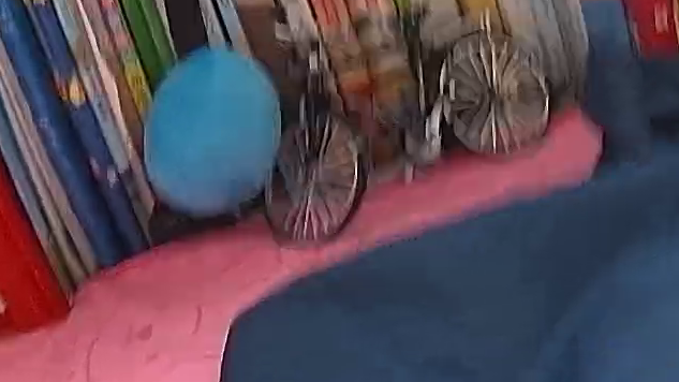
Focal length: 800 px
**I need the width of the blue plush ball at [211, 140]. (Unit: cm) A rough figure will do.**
6 cm, roughly.

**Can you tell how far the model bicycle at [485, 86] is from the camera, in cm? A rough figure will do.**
Roughly 40 cm.

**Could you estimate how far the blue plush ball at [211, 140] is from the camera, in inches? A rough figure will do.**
Estimated at 14 in.

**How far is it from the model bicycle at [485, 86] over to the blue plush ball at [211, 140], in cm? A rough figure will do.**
I get 14 cm.

